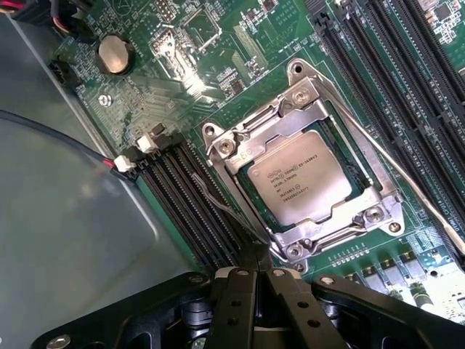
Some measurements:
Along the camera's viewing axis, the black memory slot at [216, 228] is 6.9 inches out.
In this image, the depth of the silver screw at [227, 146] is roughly 6.2 inches.
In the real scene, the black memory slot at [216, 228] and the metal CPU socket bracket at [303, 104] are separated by 3.5 inches, point to point.
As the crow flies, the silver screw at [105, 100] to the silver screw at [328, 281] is 6.2 inches.
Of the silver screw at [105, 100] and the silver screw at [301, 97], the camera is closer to the silver screw at [301, 97].
